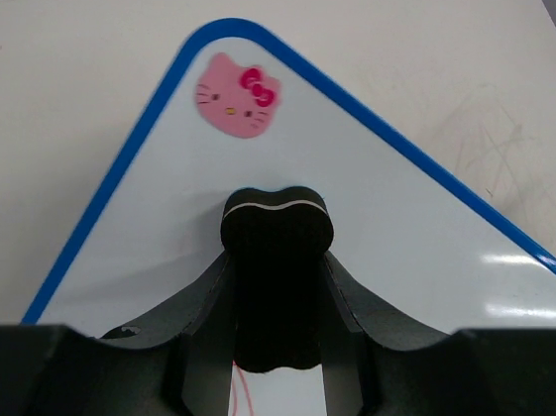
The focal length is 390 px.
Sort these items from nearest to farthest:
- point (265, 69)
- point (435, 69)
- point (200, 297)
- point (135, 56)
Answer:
point (200, 297) < point (265, 69) < point (135, 56) < point (435, 69)

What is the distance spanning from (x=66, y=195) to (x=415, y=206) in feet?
0.655

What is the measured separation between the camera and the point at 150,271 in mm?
164

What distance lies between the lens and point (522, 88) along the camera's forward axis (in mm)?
453

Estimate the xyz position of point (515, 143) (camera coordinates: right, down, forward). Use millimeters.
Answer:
(261, -71, 421)

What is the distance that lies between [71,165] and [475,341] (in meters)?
0.253

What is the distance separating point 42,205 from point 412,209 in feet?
0.677

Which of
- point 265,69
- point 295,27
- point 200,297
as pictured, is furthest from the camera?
point 295,27

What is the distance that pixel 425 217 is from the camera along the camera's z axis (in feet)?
0.526

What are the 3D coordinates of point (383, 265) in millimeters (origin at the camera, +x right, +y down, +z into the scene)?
(46, 25, 168)

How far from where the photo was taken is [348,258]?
16.6 cm

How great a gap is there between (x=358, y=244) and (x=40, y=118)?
0.207 meters

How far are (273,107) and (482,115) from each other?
350mm

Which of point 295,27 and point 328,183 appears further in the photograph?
point 295,27

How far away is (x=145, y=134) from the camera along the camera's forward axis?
14.4 centimetres

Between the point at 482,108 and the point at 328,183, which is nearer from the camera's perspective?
the point at 328,183

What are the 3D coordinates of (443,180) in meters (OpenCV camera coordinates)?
(0.066, -0.011, 0.154)

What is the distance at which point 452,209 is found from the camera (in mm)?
159

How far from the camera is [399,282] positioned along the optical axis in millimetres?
172

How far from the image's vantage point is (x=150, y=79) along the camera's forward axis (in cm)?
27.2

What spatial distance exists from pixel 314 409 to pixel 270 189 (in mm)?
119

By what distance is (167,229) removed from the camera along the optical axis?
0.158m
